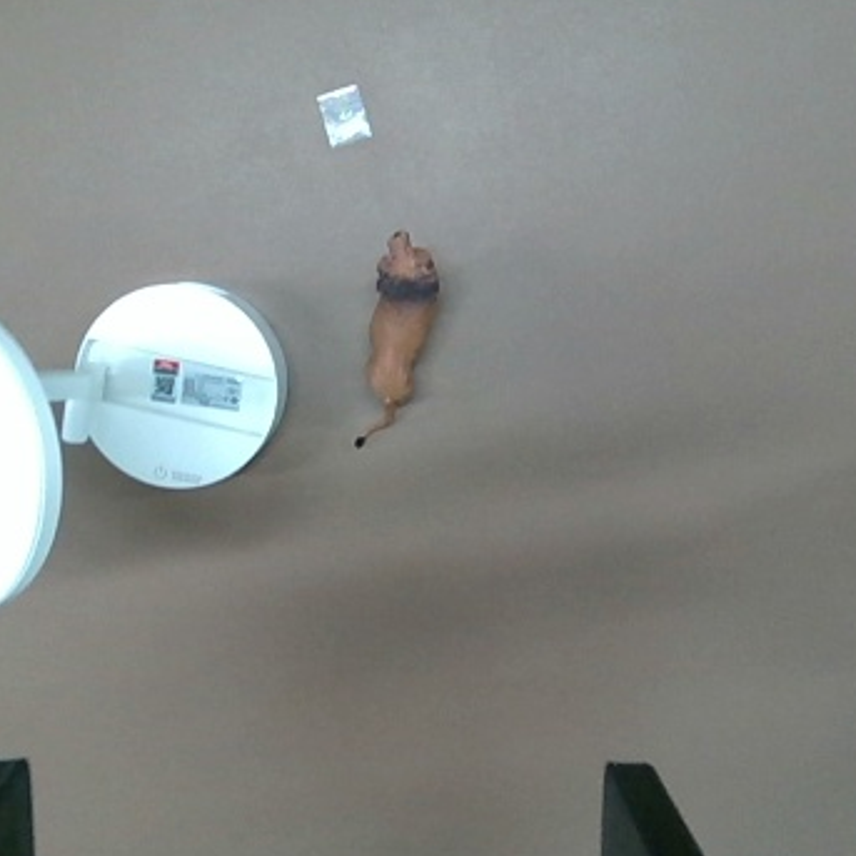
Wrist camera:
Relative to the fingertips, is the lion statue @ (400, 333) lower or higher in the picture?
Higher
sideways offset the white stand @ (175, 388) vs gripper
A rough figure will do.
Left by 11 centimetres
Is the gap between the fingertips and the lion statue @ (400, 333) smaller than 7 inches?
No
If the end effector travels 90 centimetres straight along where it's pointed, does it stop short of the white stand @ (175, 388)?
No
